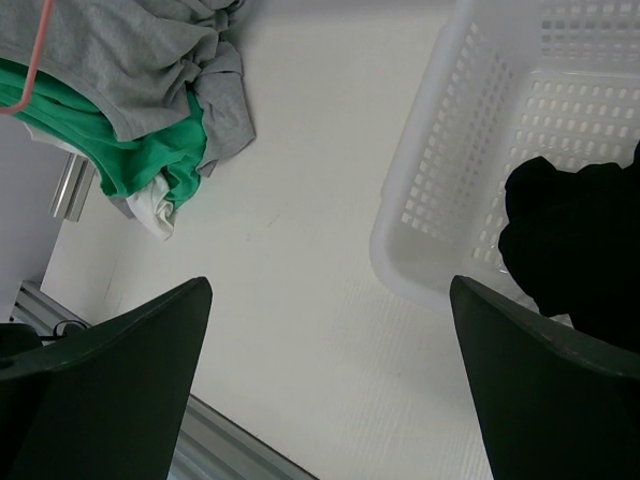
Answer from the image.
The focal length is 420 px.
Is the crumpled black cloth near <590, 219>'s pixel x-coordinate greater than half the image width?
yes

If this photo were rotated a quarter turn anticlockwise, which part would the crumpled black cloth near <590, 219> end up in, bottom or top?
top

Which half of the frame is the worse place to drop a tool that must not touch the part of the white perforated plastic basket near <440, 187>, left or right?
right

